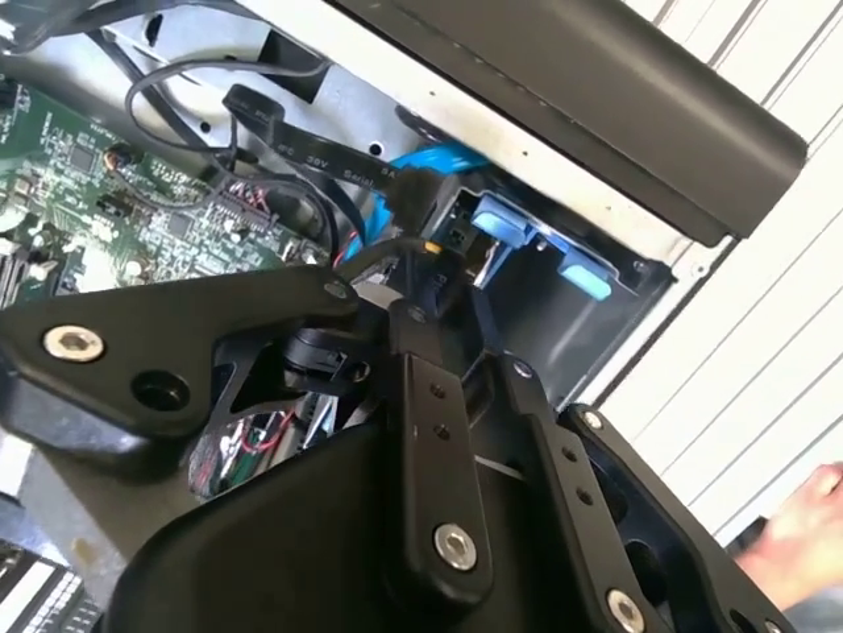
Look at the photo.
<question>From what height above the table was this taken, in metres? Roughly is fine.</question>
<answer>The camera is 0.30 metres above the table.</answer>
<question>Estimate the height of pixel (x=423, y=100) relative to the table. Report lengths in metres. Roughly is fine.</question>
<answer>Measured up from the table, pixel (x=423, y=100) is at 0.16 metres.</answer>
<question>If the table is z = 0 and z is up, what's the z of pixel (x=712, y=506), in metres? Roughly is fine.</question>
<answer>Measured up from the table, pixel (x=712, y=506) is at 0.00 metres.</answer>
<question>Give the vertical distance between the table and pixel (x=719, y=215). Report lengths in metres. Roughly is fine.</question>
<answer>Relative to the table, the height of pixel (x=719, y=215) is 0.16 metres.</answer>
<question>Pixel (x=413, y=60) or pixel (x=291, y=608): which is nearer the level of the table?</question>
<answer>Of pixel (x=413, y=60) and pixel (x=291, y=608), pixel (x=413, y=60) is lower.</answer>
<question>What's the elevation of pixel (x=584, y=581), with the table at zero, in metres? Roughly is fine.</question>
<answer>Pixel (x=584, y=581) is 0.26 metres above the table.</answer>
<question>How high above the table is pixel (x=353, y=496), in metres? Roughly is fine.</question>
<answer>Pixel (x=353, y=496) is 0.25 metres above the table.</answer>
